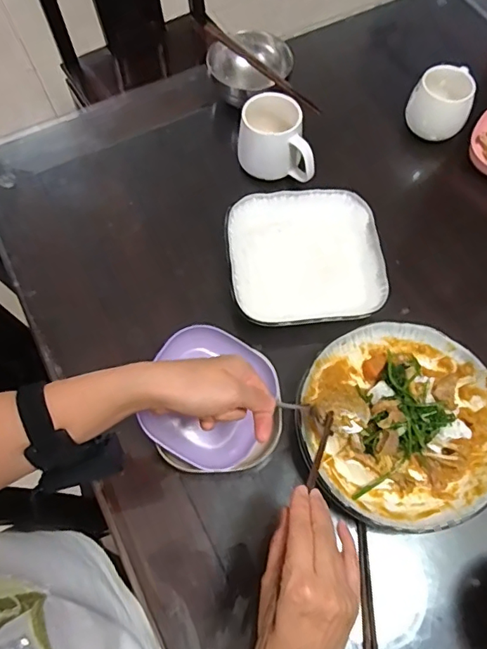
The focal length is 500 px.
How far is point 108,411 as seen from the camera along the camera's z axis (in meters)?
0.392

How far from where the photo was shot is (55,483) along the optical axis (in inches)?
16.67

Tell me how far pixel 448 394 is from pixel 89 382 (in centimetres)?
38.3

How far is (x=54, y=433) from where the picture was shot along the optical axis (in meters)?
0.381

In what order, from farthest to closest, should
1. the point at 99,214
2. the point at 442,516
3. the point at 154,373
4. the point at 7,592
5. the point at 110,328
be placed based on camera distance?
1. the point at 99,214
2. the point at 110,328
3. the point at 442,516
4. the point at 154,373
5. the point at 7,592

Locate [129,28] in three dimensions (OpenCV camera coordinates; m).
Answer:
(-0.339, -0.877, 1.474)

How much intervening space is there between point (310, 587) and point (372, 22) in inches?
37.06

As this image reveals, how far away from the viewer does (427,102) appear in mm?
729

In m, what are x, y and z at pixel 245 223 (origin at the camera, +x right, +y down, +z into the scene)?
(0.003, -0.138, 0.678)

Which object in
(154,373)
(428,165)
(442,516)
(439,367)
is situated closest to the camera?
(154,373)

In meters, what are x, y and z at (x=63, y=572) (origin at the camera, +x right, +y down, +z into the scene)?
(-0.144, 0.199, 0.399)

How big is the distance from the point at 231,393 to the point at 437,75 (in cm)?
60.9

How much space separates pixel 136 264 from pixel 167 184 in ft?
0.493

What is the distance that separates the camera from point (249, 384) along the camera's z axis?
0.441 m

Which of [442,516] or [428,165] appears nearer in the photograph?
[442,516]

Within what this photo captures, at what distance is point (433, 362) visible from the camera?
593mm

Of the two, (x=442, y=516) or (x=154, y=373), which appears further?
(x=442, y=516)

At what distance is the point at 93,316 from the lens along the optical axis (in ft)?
2.142

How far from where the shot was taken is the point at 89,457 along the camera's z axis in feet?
1.385

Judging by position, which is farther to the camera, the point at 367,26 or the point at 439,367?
the point at 367,26

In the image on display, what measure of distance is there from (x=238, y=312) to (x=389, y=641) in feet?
1.303

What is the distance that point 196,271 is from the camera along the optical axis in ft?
2.205

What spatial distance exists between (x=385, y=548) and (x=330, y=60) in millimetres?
843
